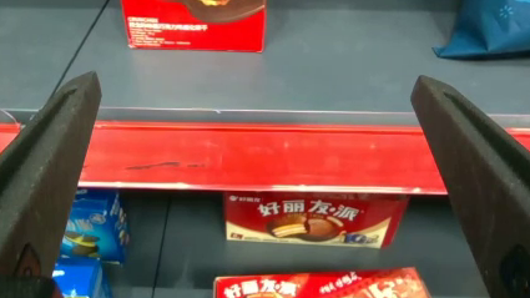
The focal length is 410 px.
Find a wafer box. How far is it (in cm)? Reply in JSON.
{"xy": [379, 292], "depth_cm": 49.8}
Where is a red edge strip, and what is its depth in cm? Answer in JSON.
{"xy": [197, 156], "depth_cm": 26.6}
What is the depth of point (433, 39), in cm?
32.2
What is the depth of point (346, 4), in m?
0.373
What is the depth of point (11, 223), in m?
0.072
